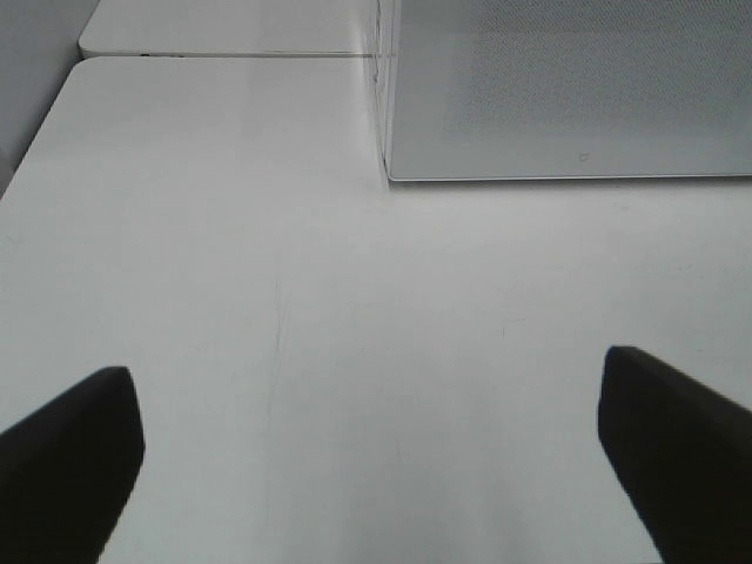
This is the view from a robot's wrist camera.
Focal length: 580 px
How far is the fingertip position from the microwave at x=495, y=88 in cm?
39
